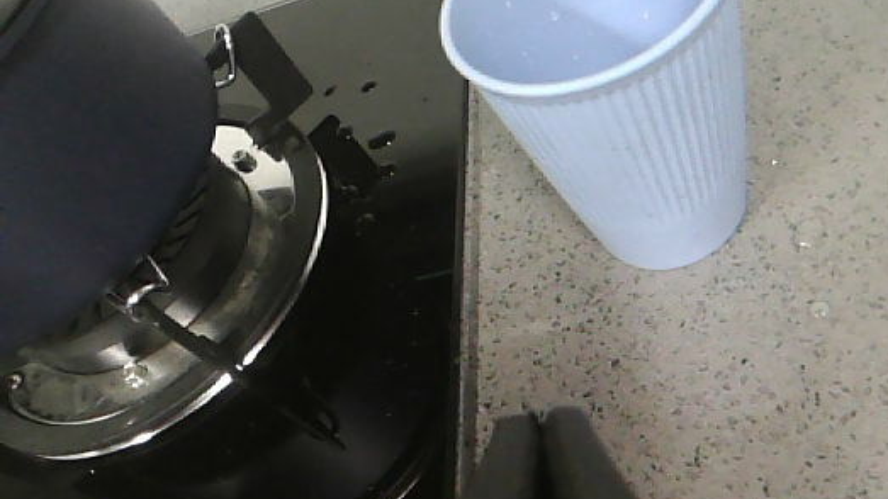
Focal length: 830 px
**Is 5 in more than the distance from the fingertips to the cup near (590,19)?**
No.

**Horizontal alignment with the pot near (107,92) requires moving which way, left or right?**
left

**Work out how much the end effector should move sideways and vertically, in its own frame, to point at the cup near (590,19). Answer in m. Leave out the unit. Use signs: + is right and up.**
[0.015, 0.045]

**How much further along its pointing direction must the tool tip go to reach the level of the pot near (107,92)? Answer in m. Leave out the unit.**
0.163

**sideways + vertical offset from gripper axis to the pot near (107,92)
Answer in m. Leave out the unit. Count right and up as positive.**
[-0.135, 0.025]

